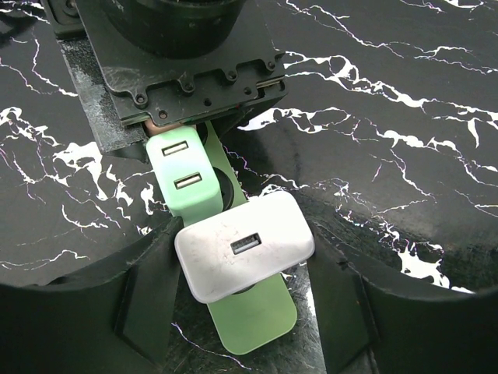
Operator: If the camera moved only as far as the socket is away, would it still fall short of the white plug @ (x=245, y=245)? Return JSON.
Robot: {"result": "no"}
Operator: Is `depth(the socket) - depth(the white plug @ (x=245, y=245))` positive or negative? Return JSON.
Robot: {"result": "positive"}
